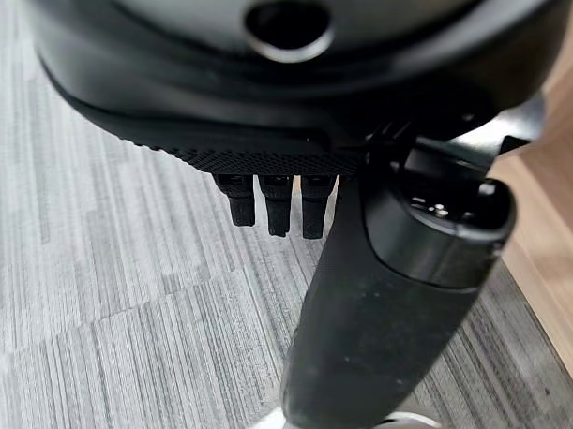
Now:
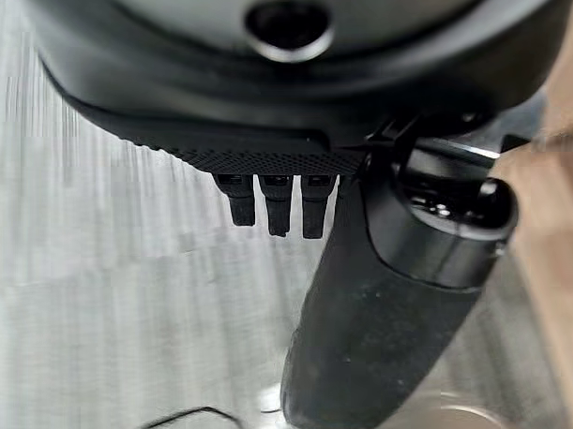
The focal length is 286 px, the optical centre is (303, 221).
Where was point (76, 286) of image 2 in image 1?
[66, 344]
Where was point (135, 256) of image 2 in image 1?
[122, 305]
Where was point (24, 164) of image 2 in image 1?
[5, 229]
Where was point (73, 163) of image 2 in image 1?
[52, 221]
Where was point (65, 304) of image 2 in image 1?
[57, 365]
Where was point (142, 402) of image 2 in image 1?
out of view
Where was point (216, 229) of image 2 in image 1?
[199, 266]
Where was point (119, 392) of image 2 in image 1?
out of view
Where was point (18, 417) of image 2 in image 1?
out of view
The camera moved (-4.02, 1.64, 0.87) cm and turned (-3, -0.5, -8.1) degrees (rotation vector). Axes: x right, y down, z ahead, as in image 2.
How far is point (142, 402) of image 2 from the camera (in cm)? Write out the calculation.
Same point in image 1: out of view, so can't triangulate
Depth by eye ≈ 52.6 cm
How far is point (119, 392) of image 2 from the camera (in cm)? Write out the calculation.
Same point in image 1: out of view, so can't triangulate
Depth by eye ≈ 53.0 cm
